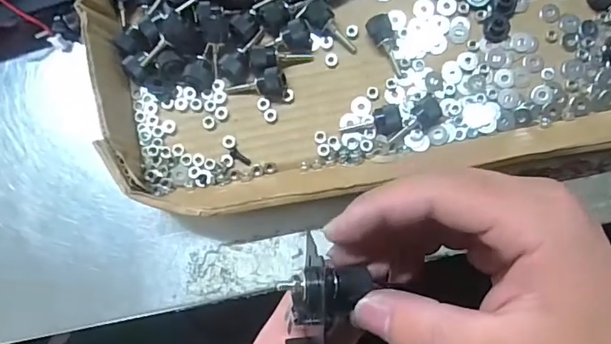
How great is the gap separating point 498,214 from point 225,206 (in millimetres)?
148

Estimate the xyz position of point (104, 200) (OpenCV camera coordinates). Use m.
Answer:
(-0.118, 0.018, 0.309)

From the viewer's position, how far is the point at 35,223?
0.31m

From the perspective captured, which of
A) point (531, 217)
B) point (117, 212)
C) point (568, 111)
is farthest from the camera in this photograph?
point (117, 212)

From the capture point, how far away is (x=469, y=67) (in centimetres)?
28.5

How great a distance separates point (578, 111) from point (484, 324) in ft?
0.57

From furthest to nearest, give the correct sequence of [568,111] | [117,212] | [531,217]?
1. [117,212]
2. [568,111]
3. [531,217]

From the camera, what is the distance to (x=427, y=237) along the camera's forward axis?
225 millimetres

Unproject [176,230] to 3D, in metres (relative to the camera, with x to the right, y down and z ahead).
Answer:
(-0.075, 0.035, 0.300)

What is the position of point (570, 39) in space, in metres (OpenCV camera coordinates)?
(0.157, -0.079, 0.282)

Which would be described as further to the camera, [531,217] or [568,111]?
[568,111]

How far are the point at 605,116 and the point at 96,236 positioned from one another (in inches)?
12.01

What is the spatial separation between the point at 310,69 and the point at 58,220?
0.566 ft

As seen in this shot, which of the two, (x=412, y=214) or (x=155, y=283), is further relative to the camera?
(x=155, y=283)

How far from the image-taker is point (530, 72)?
0.28 metres

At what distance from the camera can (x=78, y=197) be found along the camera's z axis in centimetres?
31.0

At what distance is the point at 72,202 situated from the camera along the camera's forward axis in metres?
0.31

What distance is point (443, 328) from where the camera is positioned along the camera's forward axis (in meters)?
0.16

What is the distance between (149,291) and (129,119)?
0.328ft

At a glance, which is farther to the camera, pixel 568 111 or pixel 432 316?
pixel 568 111

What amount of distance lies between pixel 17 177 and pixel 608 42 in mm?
357

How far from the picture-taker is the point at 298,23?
0.29m

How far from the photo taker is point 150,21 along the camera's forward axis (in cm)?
29.1
